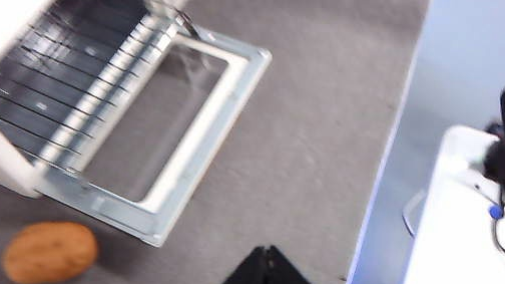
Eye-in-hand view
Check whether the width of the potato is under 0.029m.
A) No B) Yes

A)

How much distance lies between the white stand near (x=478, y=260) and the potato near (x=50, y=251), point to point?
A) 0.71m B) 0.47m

B)

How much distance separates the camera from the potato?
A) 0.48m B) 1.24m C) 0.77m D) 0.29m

A)

